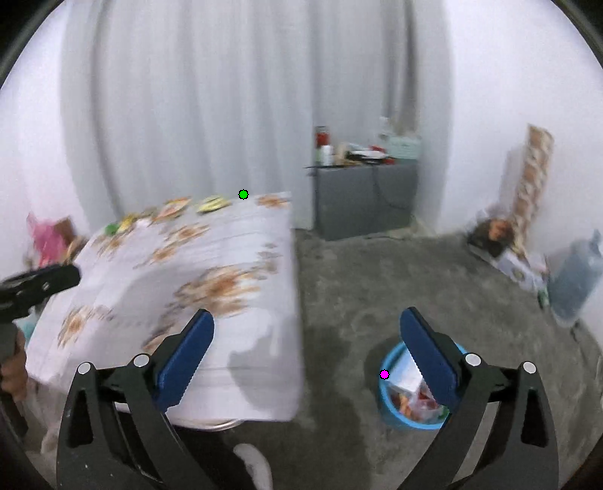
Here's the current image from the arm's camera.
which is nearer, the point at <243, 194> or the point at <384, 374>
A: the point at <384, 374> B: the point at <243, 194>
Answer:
A: the point at <384, 374>
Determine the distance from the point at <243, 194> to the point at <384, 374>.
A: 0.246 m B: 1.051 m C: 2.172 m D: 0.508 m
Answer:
B: 1.051 m
